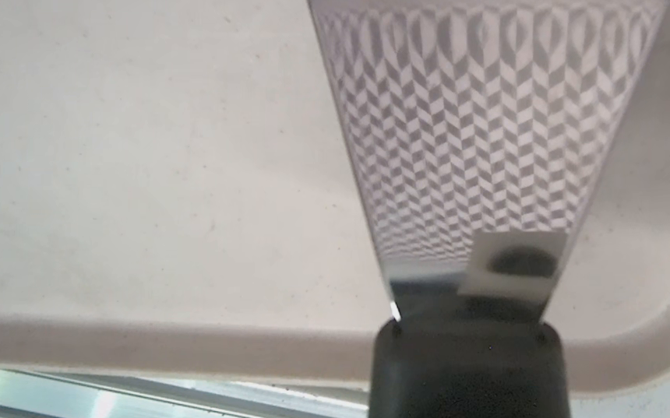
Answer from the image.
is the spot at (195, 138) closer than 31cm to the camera yes
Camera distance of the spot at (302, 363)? 16.4cm
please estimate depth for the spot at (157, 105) 13.3cm
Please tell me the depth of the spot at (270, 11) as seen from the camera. 11.3cm
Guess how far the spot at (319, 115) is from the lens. 12.4cm
